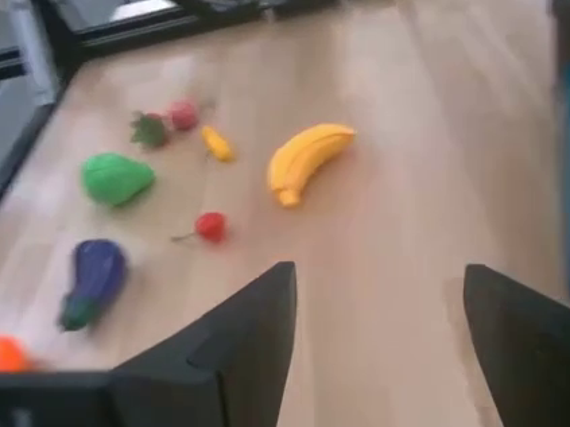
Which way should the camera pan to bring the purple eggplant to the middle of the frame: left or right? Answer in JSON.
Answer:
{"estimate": "left"}
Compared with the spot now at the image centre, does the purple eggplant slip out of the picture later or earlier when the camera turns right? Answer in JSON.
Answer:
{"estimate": "earlier"}
